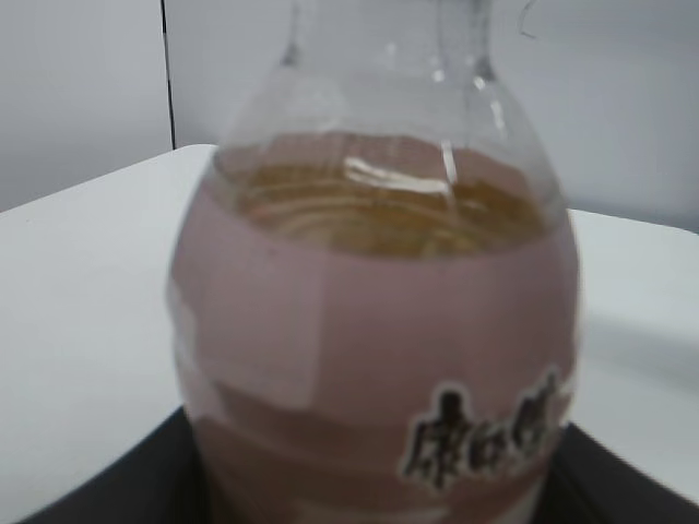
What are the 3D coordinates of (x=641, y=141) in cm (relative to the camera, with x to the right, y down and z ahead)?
(23.1, -8.5, 43.2)

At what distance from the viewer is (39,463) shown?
0.223 meters

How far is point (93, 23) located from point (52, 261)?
0.875 feet

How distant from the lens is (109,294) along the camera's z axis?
336mm

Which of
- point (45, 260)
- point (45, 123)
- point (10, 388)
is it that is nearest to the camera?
point (10, 388)

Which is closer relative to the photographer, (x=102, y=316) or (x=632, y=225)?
(x=102, y=316)

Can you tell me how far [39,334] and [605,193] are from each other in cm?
43.1

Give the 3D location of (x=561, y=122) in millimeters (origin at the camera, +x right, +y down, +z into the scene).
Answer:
(177, -105, 456)

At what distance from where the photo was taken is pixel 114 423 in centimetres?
24.5

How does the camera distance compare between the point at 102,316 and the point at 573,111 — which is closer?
the point at 102,316

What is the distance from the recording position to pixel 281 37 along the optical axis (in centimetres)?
51.8

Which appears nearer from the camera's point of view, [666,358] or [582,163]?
[666,358]

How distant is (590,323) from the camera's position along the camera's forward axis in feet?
1.047

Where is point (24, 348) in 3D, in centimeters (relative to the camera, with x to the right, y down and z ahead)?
(-17.4, 5.4, 28.6)

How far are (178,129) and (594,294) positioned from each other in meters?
0.483

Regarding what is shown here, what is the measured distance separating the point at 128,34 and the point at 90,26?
4.4 cm

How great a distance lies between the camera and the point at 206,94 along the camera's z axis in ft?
1.922

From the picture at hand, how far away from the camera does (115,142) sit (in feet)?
1.863

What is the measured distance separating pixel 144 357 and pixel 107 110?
358mm

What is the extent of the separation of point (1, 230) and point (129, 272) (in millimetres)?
119

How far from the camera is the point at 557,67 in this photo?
441mm

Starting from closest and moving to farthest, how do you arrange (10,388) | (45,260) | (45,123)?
(10,388) < (45,260) < (45,123)

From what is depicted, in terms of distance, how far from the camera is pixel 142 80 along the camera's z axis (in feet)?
1.889
